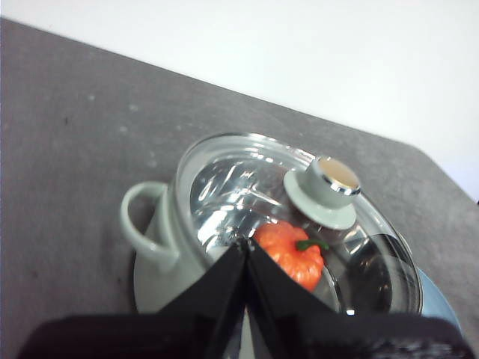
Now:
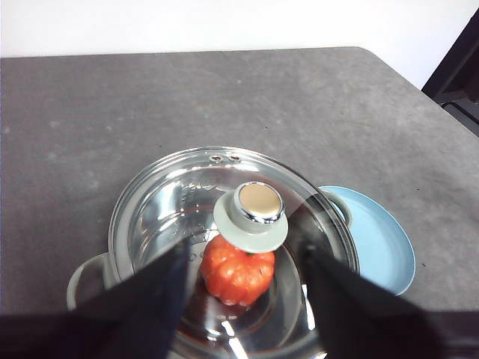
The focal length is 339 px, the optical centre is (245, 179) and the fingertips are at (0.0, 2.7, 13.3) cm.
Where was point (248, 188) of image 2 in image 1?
[328, 162]
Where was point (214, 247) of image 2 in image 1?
[264, 230]
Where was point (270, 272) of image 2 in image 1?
[317, 275]
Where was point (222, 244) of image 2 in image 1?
[273, 229]
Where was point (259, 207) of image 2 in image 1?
[337, 177]
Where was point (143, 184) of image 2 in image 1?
[215, 149]
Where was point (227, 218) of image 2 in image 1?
[298, 188]
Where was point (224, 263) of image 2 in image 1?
[272, 246]
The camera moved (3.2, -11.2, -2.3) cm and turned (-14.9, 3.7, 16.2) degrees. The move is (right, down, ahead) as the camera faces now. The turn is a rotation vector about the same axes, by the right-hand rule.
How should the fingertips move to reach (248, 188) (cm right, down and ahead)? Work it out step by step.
Match in image 1: (328, 162)
Lens distortion: small
Corrected for the turn = (328, 162) rotated by (14.9, -3.7, -16.2) degrees = (288, 51)
Disparity in y = 51 - 188 = -137 px
Pixels from centre = 51 - 179 = -128 px
Depth = (focal length × move down - pixels from centre × move ahead) / disparity = (339 × (-11.2) - (-128) × (-2.3)) / (-137) = (-3796.8 - 294.4) / (-137) = -4091.2 / (-137) = 29.9 cm
Right of the camera = (x - centre x) × depth / focal length = (248 - 245) × 29.9 / 339 = 0.3 cm
Down from the camera = (y - centre y) × depth / focal length = (188 - 179) × 29.9 / 339 = 0.8 cm
From the fingertips = (right, down, depth) - fingertips = (0.3, 0.8, 29.9) - (0.0, 2.7, 13.3) = (0.3, -1.9, 16.6) cm
If I closed now, would that point be between the fingertips? no
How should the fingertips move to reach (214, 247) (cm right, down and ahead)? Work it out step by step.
Match in image 1: (264, 230)
Lens distortion: small
Corrected for the turn = (264, 230) rotated by (14.9, -3.7, -16.2) degrees = (243, 138)
Disparity in y = 138 - 247 = -109 px
Pixels from centre = 138 - 179 = -41 px
Depth = (focal length × move down - pixels from centre × move ahead) / disparity = (339 × (-11.2) - (-41) × (-2.3)) / (-109) = (-3796.8 - 94.3) / (-109) = -3891.1 / (-109) = 35.7 cm
Right of the camera = (x - centre x) × depth / focal length = (214 - 245) × 35.7 / 339 = -3.3 cm
Down from the camera = (y - centre y) × depth / focal length = (247 - 179) × 35.7 / 339 = 7.2 cm
From the fingertips = (right, down, depth) - fingertips = (-3.3, 7.2, 35.7) - (0.0, 2.7, 13.3) = (-3.3, 4.5, 22.4) cm
If I closed now, would that point be between the fingertips? no
